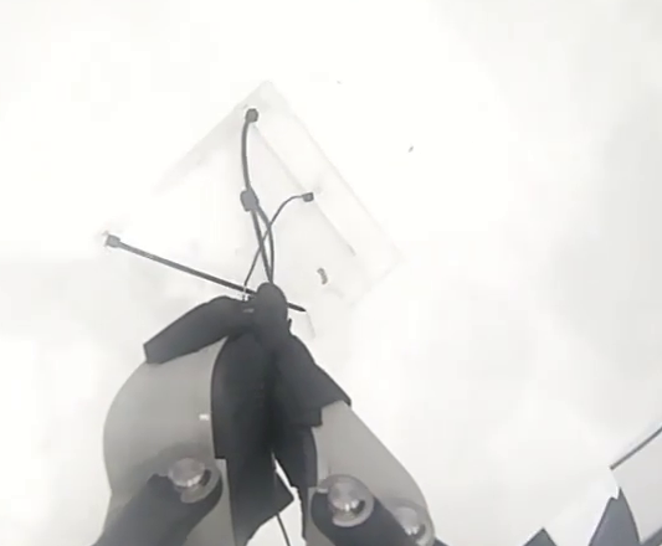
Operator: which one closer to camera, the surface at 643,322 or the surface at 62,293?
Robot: surface at 62,293
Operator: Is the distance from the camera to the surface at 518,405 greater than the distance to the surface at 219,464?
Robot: Yes
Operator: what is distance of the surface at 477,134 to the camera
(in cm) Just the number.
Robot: 30.6
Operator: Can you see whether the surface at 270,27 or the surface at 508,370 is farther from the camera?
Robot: surface at 508,370
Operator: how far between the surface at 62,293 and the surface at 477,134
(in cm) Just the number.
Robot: 21.8
